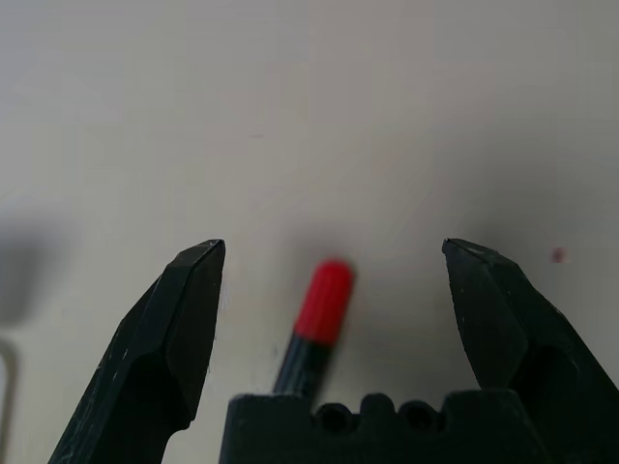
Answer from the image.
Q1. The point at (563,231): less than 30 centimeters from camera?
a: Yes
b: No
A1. a

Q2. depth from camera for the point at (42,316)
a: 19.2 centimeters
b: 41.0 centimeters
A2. a

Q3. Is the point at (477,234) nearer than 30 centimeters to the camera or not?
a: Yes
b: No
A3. a

